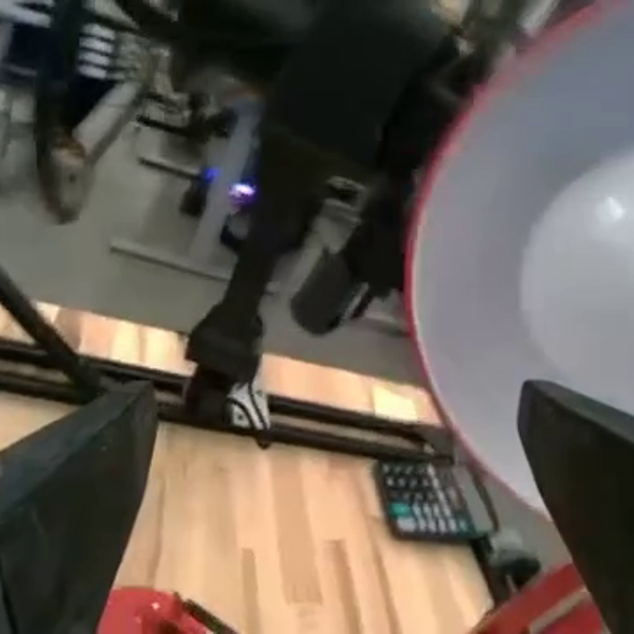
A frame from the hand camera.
Within the frame, could more equal-width items be lined up side by side to the left of the lamp shade @ (633, 261) than to its right?
Answer: yes
Coming at the lamp shade @ (633, 261) from the side opposite the gripper: is that from the left or right in the image?
Answer: right
